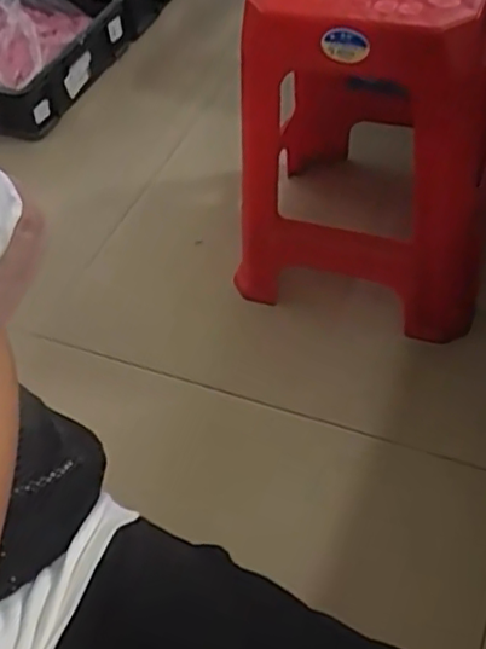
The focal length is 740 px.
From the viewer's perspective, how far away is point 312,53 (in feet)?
3.104

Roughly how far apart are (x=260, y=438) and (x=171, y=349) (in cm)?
36.9

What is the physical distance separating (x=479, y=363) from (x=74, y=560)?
0.954m

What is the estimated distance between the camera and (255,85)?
103.6 centimetres

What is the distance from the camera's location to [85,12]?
1.867m

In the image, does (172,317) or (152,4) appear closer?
(172,317)

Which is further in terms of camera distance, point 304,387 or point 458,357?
point 304,387

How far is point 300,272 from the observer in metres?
1.227

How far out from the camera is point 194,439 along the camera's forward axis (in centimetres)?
119.7

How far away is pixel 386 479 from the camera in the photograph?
1.089 meters

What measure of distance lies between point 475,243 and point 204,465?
1.990 ft

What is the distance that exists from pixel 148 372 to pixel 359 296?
1.190 ft

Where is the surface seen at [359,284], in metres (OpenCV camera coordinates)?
(0.184, -0.063, 1.169)

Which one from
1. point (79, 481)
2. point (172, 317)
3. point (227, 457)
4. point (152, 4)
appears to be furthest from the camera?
point (152, 4)

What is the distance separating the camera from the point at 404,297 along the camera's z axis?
115.4cm

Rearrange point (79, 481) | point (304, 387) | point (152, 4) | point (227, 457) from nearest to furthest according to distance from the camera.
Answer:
point (79, 481)
point (227, 457)
point (304, 387)
point (152, 4)

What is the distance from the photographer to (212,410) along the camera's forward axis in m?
1.178

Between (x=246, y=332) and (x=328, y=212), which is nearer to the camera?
(x=246, y=332)

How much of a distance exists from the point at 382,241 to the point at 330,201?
41.8 cm

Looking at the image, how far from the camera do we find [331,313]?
1.230 m

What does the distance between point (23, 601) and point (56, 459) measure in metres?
0.067

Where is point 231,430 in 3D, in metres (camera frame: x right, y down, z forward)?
(-0.018, 0.168, 1.171)

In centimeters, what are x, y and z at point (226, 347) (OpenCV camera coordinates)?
(-3.0, 4.3, 137.3)
